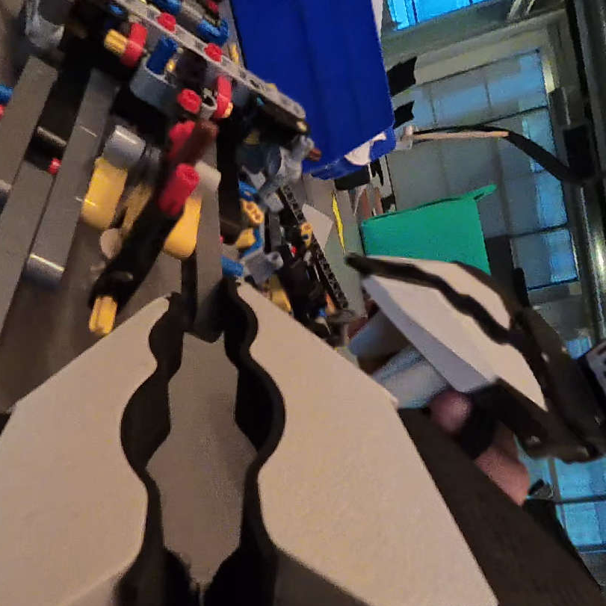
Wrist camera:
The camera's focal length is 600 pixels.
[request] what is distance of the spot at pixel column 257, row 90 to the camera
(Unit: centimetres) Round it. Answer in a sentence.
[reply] The distance from the camera to the spot at pixel column 257, row 90 is 19 centimetres.
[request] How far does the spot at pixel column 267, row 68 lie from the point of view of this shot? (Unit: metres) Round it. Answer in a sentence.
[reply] From the lens, the spot at pixel column 267, row 68 is about 0.49 metres away.
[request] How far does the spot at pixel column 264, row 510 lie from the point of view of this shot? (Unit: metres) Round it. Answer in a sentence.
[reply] The spot at pixel column 264, row 510 appears at a camera distance of 0.07 metres.
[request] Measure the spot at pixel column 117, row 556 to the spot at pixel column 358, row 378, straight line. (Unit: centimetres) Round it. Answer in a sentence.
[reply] The actual distance between the spot at pixel column 117, row 556 and the spot at pixel column 358, row 378 is close to 5 centimetres.
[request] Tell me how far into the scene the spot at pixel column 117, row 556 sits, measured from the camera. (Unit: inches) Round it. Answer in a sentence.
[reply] The range from the camera to the spot at pixel column 117, row 556 is 3 inches.
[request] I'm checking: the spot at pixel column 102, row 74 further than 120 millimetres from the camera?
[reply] yes
